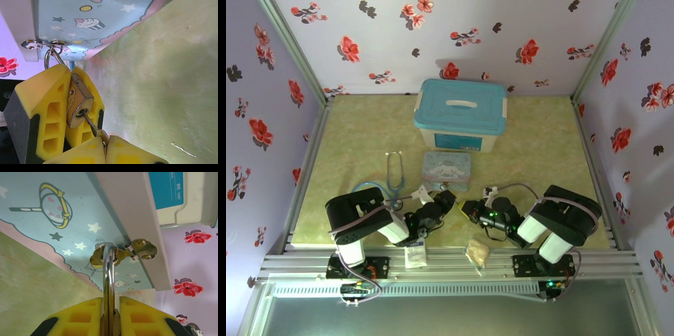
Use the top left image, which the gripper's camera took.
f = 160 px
1. Please compare the thin dark grey metal key located at [92, 125] and the surface at [140, 121] and say which is nearer to the camera.
The thin dark grey metal key located at [92, 125].
2. Which has the lower depth value, the surface at [130, 108] or the surface at [44, 131]?
The surface at [44, 131].
3. The surface at [174, 26] is less than 18 cm from camera, true? (yes/no)
Yes.
